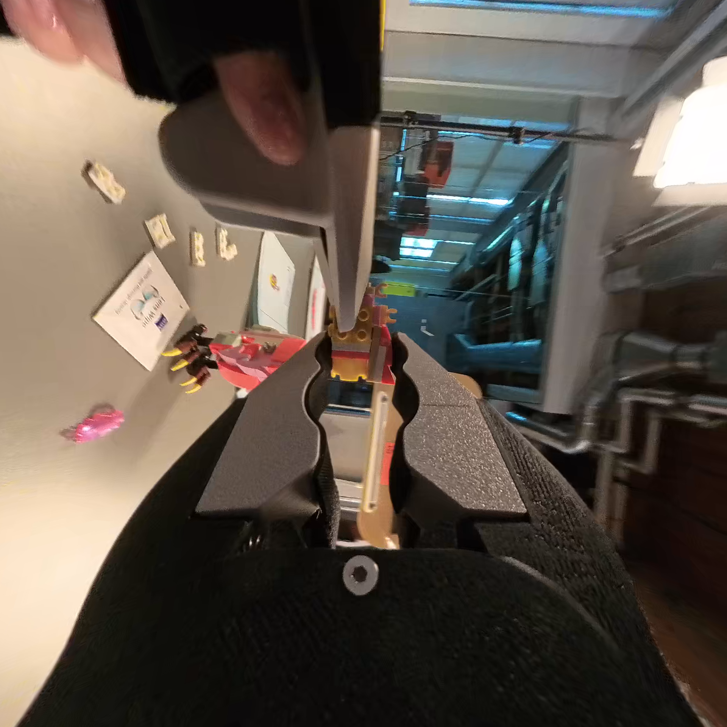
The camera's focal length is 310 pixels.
Depth check: which is nearer the camera, point (2, 365) or point (564, 173)?
=> Point (2, 365), it seems.
How far does point (699, 385) lie from the point of view of this shot? I need it in centimeters.
=> About 218.8 centimeters.
Depth comparison between point (256, 283) and point (212, 187): which is farther?
=> That would be point (256, 283).
What's the camera depth reading for point (317, 482)? I need it in centimeters.
=> Roughly 7.2 centimeters from the viewpoint.
Could you tell me how far apart point (564, 173) and point (256, 283) really are? I need it in centimeters.
=> Straight line: 432.8 centimeters.
Let me know whether point (282, 420) is farther from the camera than 20 centimeters.
=> nope
